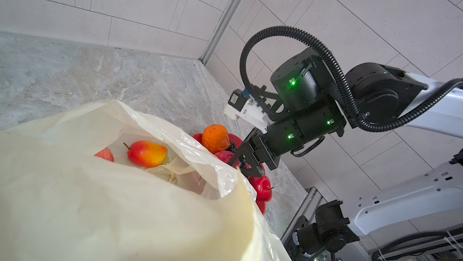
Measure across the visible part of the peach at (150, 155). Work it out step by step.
Real size ~ 7.4 cm
Endpoints: (129, 149), (165, 159)
Apparent size = sqrt((165 - 129)**2 + (159 - 149)**2) = 37 px
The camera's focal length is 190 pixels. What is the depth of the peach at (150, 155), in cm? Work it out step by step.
Depth = focal length * real size / apparent size = 190 * 7.4 / 37 = 38.0 cm
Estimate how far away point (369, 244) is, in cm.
70.8
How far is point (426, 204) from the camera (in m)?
0.344
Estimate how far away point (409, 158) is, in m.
0.593
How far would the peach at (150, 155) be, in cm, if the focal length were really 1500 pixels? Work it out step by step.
Depth = focal length * real size / apparent size = 1500 * 7.4 / 37 = 300.0 cm
